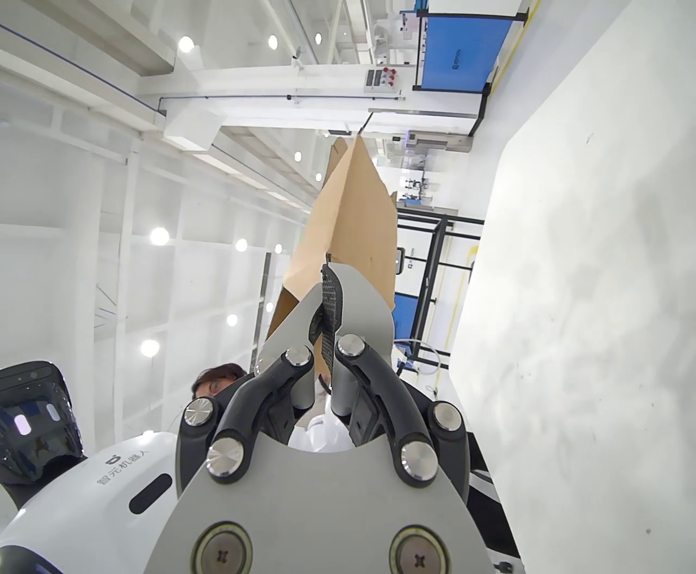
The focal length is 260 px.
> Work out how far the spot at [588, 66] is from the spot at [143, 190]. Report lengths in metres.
3.942 m
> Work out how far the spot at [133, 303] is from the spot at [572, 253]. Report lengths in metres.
3.995 m
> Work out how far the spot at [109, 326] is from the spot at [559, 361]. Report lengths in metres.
3.902 m
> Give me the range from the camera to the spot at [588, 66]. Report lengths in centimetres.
28.8 cm
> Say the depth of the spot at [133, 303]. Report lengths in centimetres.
315.2 cm
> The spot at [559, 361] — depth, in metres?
0.272 m
